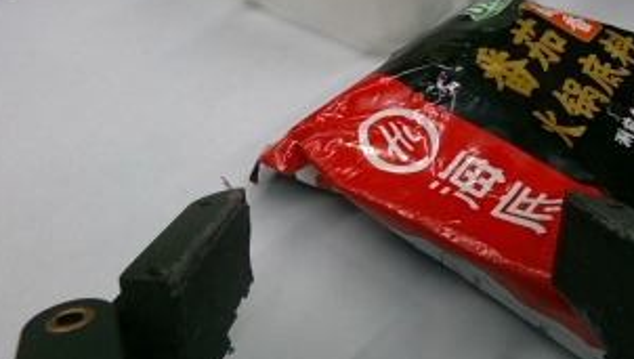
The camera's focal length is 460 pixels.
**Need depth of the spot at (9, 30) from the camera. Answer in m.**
approx. 0.306 metres

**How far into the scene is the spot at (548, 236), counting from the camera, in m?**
approx. 0.118 metres

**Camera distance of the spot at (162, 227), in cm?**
approx. 17.8 centimetres

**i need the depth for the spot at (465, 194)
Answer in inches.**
approx. 5.3 inches

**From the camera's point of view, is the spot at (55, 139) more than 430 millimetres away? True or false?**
false

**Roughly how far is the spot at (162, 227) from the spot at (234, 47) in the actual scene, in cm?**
approx. 12.3 centimetres

